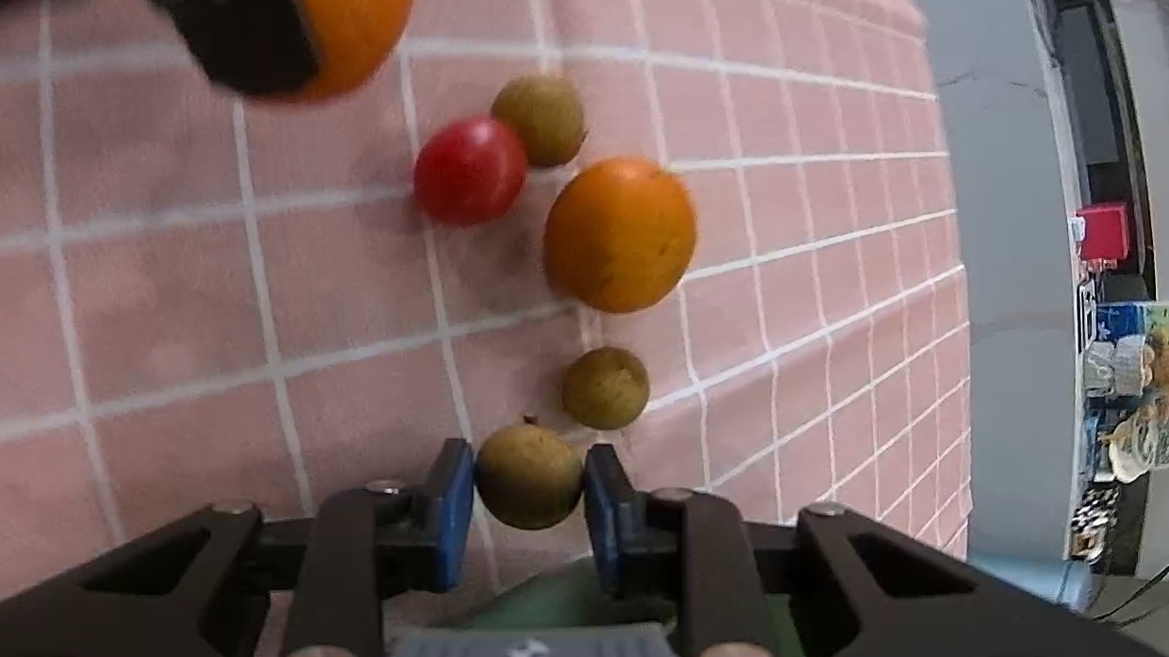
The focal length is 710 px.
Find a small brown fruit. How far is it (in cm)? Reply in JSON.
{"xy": [528, 474], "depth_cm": 13.6}
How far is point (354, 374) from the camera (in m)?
0.168
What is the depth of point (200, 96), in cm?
14.6
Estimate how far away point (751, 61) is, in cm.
27.2
